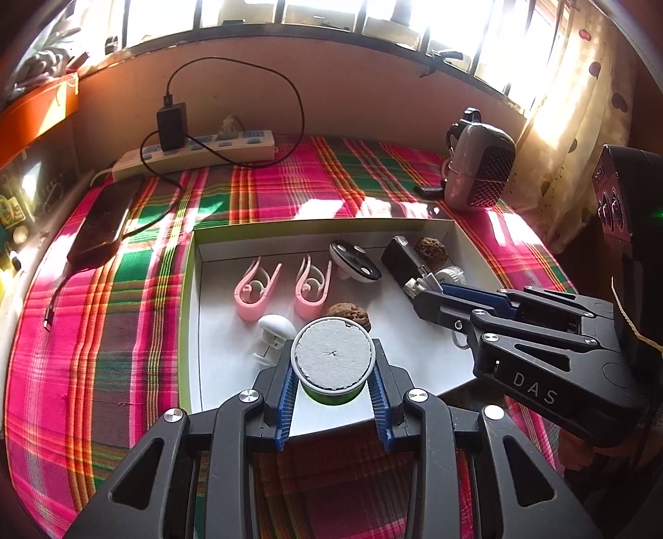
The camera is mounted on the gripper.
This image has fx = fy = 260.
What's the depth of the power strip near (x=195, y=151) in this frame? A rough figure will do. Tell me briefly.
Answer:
It's about 281 millimeters away.
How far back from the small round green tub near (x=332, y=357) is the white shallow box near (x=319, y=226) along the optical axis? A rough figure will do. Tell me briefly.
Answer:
Looks like 100 millimeters.
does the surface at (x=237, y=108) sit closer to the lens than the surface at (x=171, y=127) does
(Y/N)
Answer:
N
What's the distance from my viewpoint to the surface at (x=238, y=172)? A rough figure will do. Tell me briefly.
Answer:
296 millimeters, roughly.
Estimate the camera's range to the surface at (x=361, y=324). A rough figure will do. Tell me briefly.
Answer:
Roughly 157 millimeters from the viewpoint.
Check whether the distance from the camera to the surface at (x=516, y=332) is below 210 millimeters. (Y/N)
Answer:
Y
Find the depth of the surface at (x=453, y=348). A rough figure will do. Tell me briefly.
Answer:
Its depth is about 179 millimeters.
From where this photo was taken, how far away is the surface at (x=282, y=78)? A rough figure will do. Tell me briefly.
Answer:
Around 325 millimeters.
